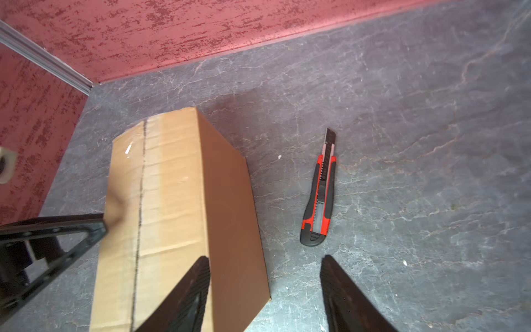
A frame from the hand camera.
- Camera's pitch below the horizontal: 65 deg
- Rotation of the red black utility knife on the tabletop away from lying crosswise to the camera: 72 deg
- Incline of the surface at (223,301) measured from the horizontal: 90 deg
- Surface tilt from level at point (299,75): 0 deg
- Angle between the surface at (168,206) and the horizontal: 9 deg
